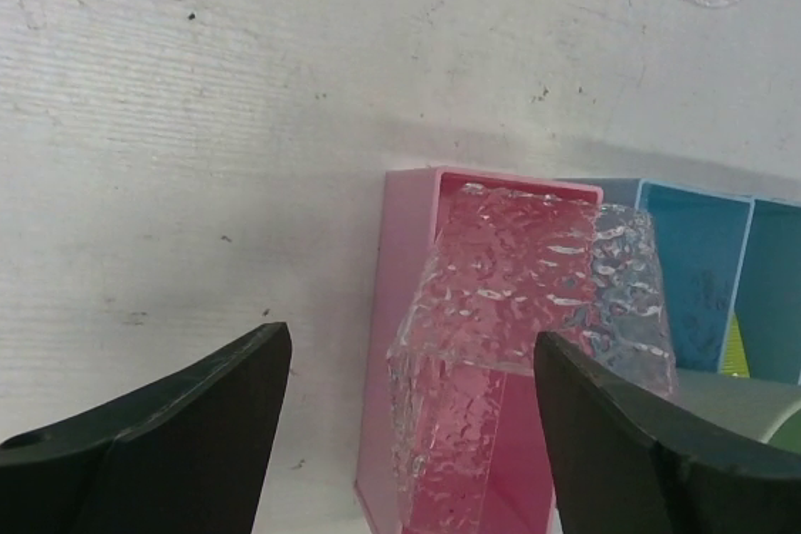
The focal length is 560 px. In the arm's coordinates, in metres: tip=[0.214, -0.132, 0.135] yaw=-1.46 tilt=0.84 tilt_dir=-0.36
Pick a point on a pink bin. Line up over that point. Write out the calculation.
Pink bin: pixel (514, 533)
Spot straight below the gripper: (300, 274)
Error right in the image ≈ 0.080 m
Error up in the image ≈ -0.117 m
Image right, in the arm's axes = (cos(yaw), sin(yaw)) = (cos(-1.46), sin(-1.46)) = (0.111, -0.994)
Image up, in the arm's axes = (-sin(yaw), cos(yaw)) = (0.994, 0.111)
Move = error right · image right + error up · image up = 0.080 · (0.111, -0.994) + (-0.117) · (0.994, 0.111) = (-0.107, -0.093) m
Target = tip + move = (0.214, -0.132) + (-0.107, -0.093) = (0.107, -0.225) m
Distance to move = √((-0.107)² + (-0.093)²) = 0.142 m
Lined up already (within 0.02 m)? 0.142 ≥ 0.02, so no
